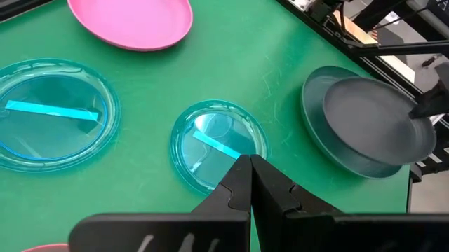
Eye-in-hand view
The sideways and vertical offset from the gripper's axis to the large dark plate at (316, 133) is 15 cm to the right and 9 cm down.
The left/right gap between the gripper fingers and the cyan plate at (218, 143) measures 2 cm to the left.
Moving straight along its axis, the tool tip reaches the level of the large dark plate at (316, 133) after 29 cm.
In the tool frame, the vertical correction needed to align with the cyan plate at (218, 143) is 9 cm down.
